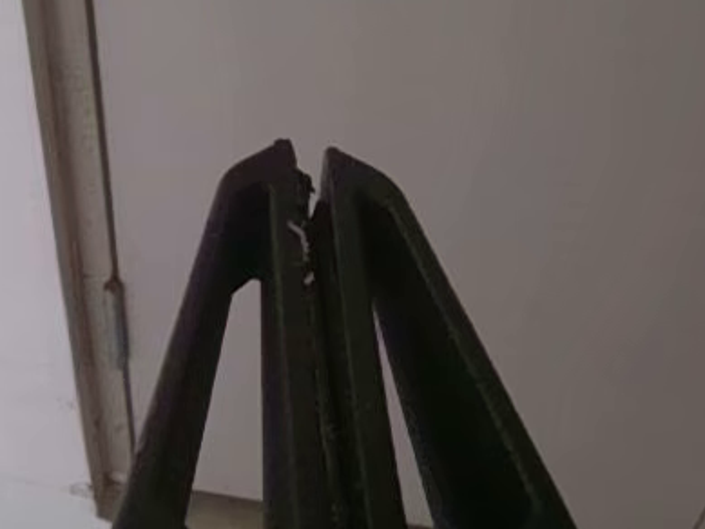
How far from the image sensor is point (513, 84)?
71.8cm

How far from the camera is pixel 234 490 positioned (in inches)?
43.00

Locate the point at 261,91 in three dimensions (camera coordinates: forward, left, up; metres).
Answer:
(0.734, 0.060, 0.109)

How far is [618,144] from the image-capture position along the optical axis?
746 millimetres

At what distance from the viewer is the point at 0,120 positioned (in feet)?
2.383

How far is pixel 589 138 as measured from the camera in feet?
2.437

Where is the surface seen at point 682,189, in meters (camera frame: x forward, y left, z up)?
(0.771, -0.200, 0.048)

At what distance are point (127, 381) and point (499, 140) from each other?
1.306 feet

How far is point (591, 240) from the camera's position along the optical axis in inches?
31.91

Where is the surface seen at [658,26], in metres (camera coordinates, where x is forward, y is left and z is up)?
(0.681, -0.165, 0.133)

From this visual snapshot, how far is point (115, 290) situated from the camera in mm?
886

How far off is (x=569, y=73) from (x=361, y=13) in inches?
4.99

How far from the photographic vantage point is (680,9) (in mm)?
672

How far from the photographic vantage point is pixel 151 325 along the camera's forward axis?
91.6cm
